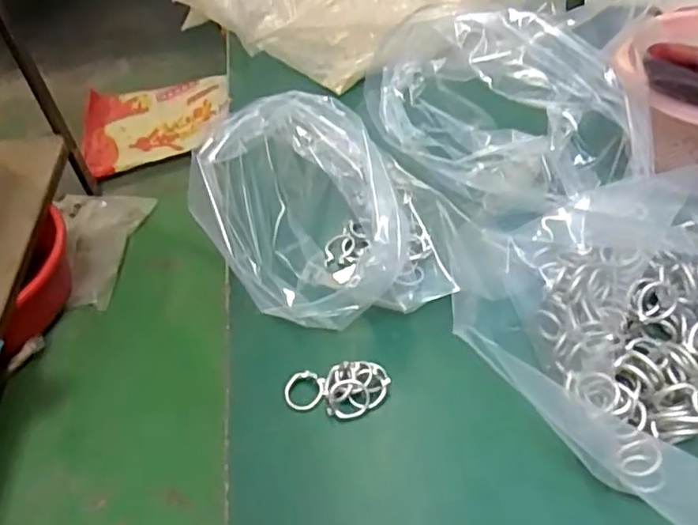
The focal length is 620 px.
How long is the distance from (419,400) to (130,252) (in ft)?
4.34

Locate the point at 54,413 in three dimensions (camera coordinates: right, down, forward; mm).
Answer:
(-582, 297, 1219)

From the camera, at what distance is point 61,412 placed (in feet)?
4.00

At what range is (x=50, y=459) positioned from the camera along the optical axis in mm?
1146

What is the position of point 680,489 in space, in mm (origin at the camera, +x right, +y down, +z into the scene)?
(161, 110, 300)

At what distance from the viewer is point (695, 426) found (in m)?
0.31

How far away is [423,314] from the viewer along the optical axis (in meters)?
0.39

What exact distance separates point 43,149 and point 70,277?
30.0cm

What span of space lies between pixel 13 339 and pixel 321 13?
3.413 ft

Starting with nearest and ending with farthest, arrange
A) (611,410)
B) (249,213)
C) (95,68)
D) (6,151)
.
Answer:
(611,410) → (249,213) → (6,151) → (95,68)

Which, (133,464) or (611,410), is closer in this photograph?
(611,410)

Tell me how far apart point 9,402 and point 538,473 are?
1212 mm

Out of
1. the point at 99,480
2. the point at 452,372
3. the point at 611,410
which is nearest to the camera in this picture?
the point at 611,410

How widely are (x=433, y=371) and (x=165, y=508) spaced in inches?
33.79

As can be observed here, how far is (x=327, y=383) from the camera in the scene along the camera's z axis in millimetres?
350

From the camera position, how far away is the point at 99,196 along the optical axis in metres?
1.62

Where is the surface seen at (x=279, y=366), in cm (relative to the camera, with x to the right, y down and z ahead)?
(-4.2, 6.2, 36.8)

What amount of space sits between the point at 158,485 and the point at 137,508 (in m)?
0.05

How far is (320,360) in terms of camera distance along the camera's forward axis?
1.205ft

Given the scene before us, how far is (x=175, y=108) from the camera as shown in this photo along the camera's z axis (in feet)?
5.83

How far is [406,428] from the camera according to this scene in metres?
0.34

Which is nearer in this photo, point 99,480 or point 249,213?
point 249,213

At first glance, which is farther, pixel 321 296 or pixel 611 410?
pixel 321 296
